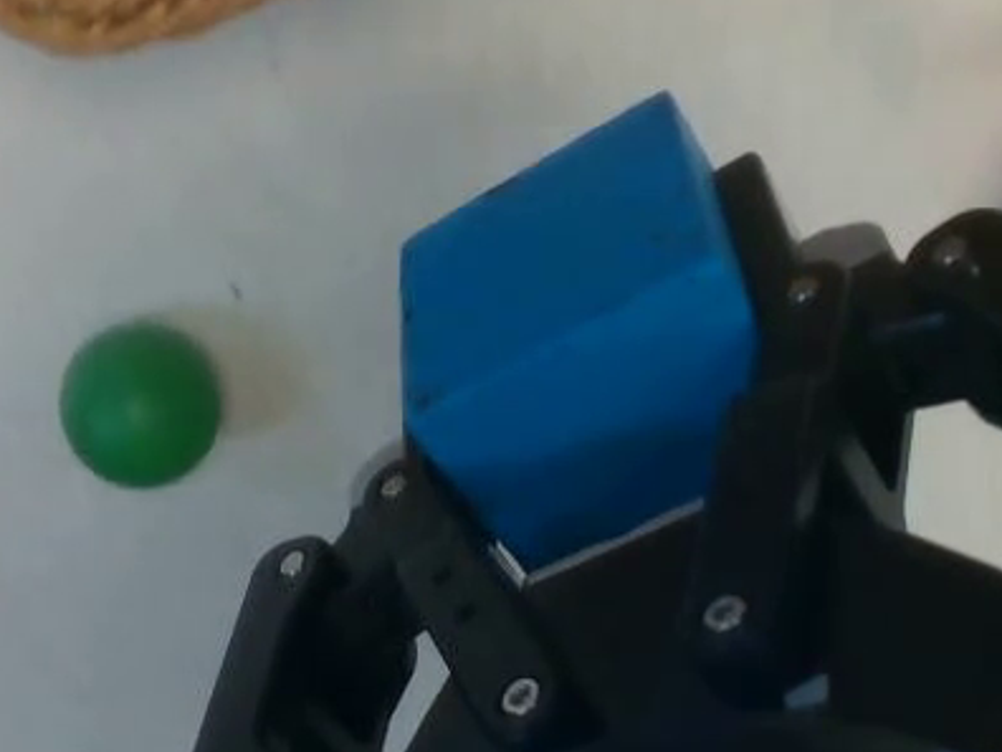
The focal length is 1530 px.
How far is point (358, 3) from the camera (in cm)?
37.0
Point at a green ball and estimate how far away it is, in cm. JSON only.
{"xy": [140, 408], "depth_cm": 40.3}
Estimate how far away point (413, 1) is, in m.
0.37
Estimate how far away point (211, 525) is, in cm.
47.5
